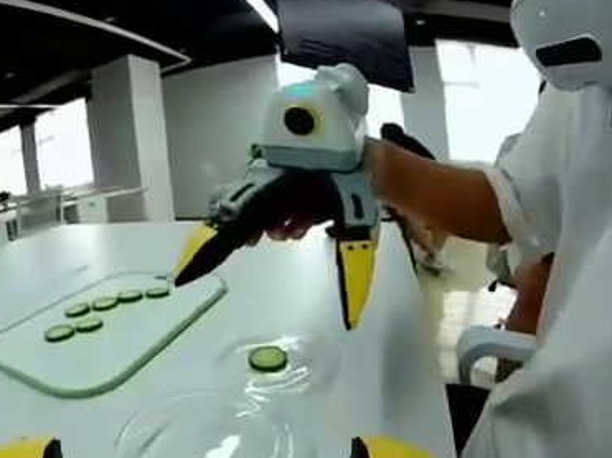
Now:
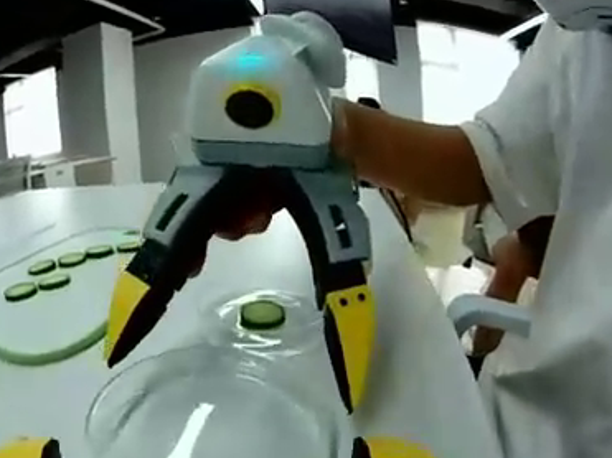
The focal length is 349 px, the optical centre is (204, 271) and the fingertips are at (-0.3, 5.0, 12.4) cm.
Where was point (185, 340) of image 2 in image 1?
[200, 382]
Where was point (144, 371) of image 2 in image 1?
[165, 407]
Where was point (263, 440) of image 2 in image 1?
out of view
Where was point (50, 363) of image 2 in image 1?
[86, 398]
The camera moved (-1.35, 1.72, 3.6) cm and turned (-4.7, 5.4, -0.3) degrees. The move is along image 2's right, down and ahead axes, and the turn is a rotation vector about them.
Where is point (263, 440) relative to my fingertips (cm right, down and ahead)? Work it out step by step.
Same point in image 1: out of view, so can't triangulate
Estimated depth ≈ 14.5 cm
Right of the camera ≈ 2.7 cm
Down from the camera ≈ 7.7 cm
From the fingertips = (right, down, depth) - fingertips = (2.7, 7.7, 14.5) - (-0.3, 5.0, 12.4) = (3.0, 2.7, 2.1) cm
Between the fingers? no
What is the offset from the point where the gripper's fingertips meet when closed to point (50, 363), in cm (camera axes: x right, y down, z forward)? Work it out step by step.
Same point in image 1: (86, 398)
Lens distortion: too large to triangulate
Estimated depth ≈ 20.7 cm
Right of the camera ≈ -10.1 cm
Down from the camera ≈ 6.0 cm
From the fingertips = (right, down, depth) - fingertips = (-10.1, 6.0, 20.7) - (-0.3, 5.0, 12.4) = (-9.8, 1.0, 8.3) cm
Between the fingers? no
